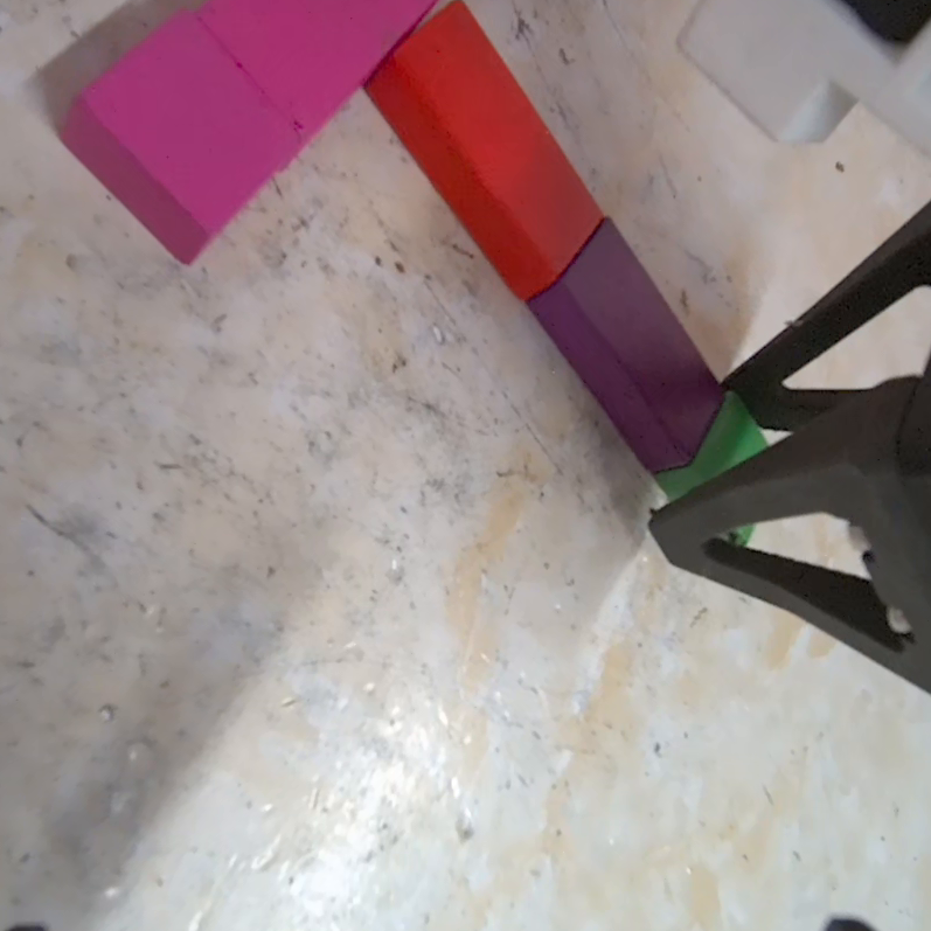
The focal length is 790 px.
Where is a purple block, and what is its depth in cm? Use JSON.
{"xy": [609, 319], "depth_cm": 20.1}
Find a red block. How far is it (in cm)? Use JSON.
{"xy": [445, 91], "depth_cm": 17.8}
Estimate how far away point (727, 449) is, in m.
0.22
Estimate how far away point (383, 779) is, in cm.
16.5
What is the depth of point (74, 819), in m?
0.13
